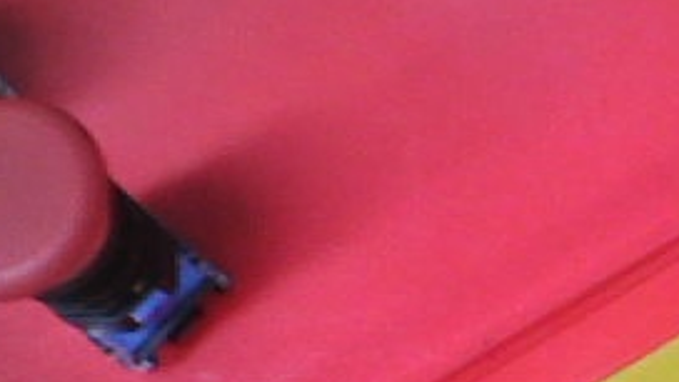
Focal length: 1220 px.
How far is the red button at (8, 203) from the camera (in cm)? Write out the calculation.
True size: about 3.6 cm
Edge pixels: (8, 101), (8, 298)
Apparent size = 298 - 101 = 197 px
Depth = focal length * true size / apparent size = 1220 * 3.6 / 197 = 22.3 cm
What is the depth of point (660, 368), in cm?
26.6
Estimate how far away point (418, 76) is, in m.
0.30
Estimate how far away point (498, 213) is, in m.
0.29
